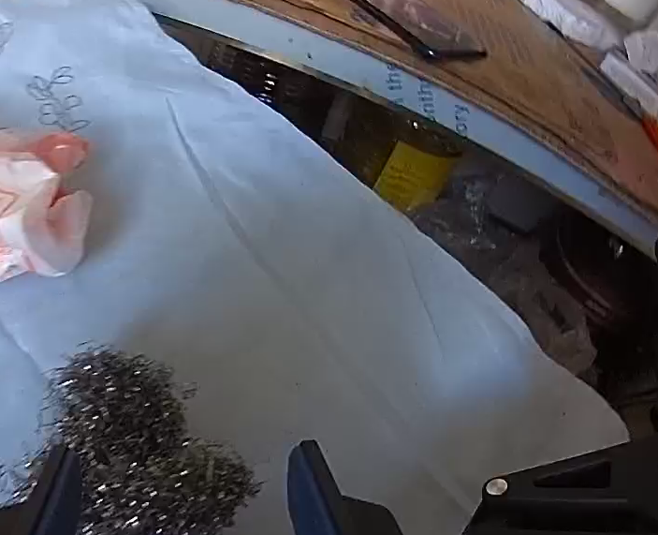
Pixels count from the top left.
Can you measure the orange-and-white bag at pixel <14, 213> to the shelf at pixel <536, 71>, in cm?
I'd say 45.0cm.
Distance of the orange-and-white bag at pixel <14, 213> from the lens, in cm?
Somewhere near 16.3cm.
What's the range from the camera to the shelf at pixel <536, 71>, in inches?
About 18.6in from the camera.
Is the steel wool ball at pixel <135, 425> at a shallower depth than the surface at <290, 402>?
yep
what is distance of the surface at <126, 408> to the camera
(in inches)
About 5.9in from the camera.
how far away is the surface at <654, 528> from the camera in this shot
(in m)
0.132m or so.
